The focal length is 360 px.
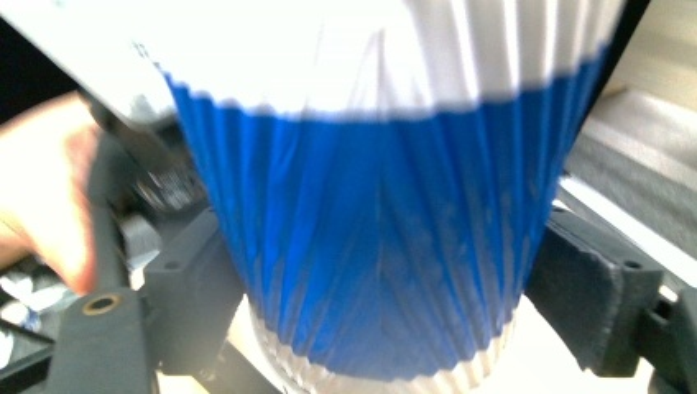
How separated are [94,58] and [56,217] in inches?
2.59

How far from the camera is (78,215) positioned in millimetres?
127

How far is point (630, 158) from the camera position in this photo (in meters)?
1.474

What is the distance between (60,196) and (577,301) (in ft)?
0.546

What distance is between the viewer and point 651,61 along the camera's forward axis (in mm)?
1398

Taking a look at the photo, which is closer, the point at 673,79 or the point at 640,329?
the point at 640,329

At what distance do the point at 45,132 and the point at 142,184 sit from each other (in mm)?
55

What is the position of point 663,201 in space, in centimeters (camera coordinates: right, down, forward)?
(116.2, 1.8, 130.6)

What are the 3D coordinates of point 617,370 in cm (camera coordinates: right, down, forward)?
(5.4, 3.5, 7.0)

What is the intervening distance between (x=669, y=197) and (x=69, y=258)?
1.752 meters

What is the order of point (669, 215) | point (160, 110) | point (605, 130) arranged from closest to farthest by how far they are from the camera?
1. point (160, 110)
2. point (669, 215)
3. point (605, 130)

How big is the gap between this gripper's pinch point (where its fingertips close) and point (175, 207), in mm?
77

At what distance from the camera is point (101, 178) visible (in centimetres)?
12.7

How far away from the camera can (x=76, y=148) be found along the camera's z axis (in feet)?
0.464

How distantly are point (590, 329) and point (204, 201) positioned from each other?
130mm

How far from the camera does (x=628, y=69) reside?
1480 millimetres

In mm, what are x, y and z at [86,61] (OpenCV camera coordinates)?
(-70, -36, 94)

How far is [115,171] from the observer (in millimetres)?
128

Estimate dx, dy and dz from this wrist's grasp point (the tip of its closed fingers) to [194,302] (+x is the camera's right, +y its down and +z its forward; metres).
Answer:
(-0.038, 0.014, -0.045)

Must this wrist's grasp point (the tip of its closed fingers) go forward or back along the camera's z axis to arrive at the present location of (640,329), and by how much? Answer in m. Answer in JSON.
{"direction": "back", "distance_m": 0.045}

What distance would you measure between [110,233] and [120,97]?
51mm

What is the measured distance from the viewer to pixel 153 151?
119 millimetres

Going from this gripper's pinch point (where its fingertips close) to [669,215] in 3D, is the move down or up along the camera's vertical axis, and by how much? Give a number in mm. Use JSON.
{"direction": "down", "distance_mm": 63}

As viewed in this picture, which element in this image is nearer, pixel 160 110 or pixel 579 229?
pixel 579 229

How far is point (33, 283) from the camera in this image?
135.7cm

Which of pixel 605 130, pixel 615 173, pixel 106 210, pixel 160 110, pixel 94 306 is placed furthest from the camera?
pixel 605 130
